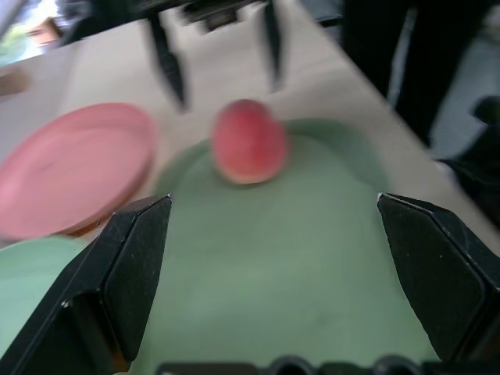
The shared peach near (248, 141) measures 6 cm across.
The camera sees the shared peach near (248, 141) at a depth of 24 cm.
